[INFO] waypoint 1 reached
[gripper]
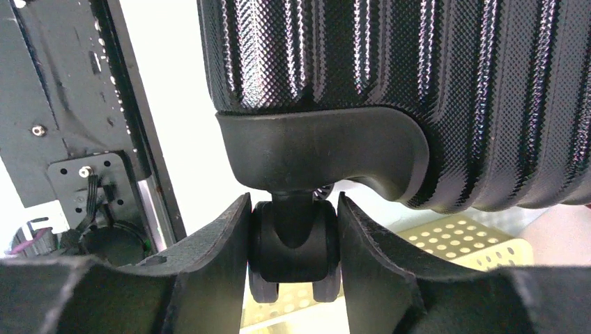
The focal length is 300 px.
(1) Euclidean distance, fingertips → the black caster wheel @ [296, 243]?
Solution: 3.6 cm
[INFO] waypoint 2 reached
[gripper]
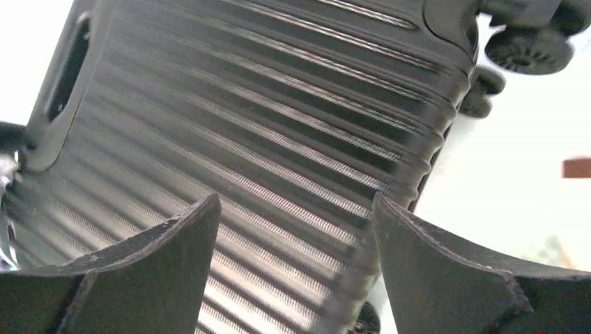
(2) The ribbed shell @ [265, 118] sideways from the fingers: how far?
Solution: 2.1 cm to the left
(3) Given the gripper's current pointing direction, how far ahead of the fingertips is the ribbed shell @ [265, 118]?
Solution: 7.9 cm
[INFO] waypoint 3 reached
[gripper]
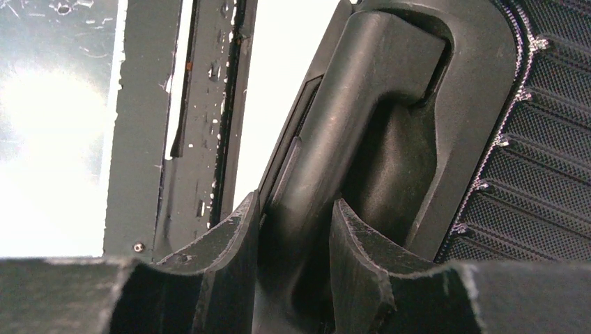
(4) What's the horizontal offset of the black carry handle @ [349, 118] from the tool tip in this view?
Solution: 2.4 cm to the right
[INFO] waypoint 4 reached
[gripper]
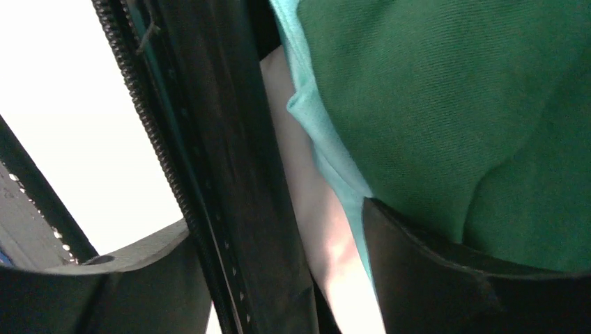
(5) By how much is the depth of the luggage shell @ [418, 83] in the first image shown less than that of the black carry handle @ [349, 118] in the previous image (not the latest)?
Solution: 3.8 cm
